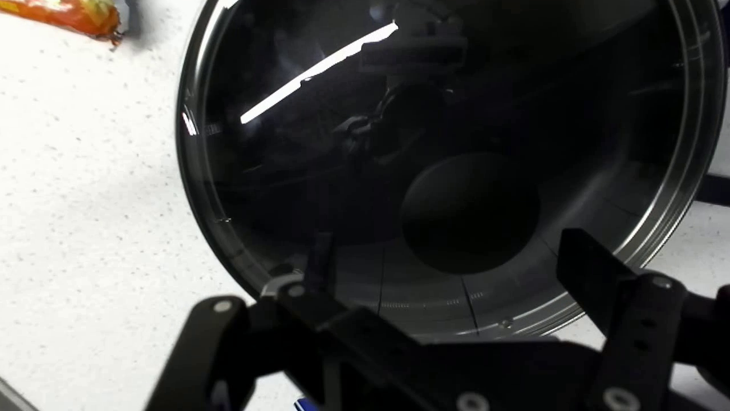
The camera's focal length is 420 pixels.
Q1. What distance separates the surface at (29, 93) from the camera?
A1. The camera is 26.1 cm from the surface at (29, 93).

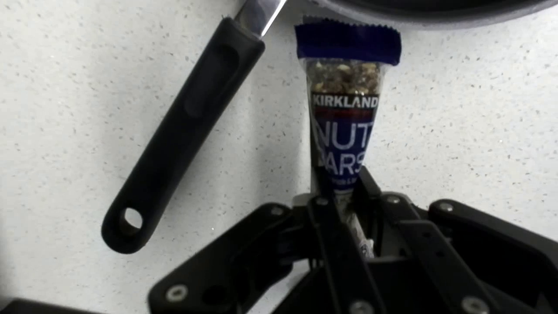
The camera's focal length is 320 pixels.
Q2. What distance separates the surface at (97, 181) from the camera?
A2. The camera is 28.8 cm from the surface at (97, 181).

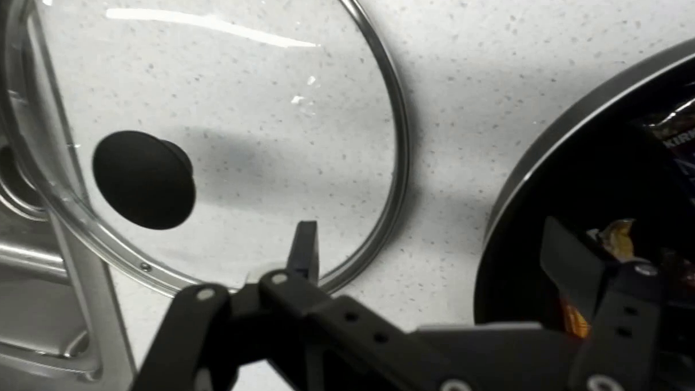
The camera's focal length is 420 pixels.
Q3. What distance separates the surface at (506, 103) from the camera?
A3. The camera is 23.1 cm from the surface at (506, 103).

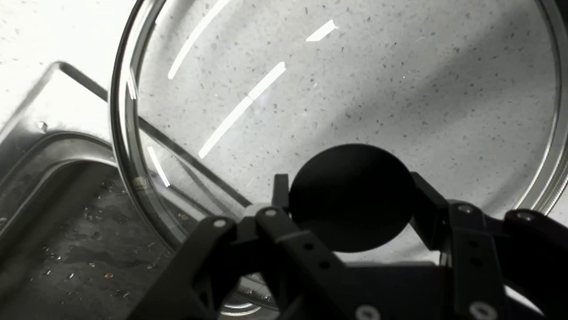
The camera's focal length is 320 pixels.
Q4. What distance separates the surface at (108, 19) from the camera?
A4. The camera is 20.2 cm from the surface at (108, 19).

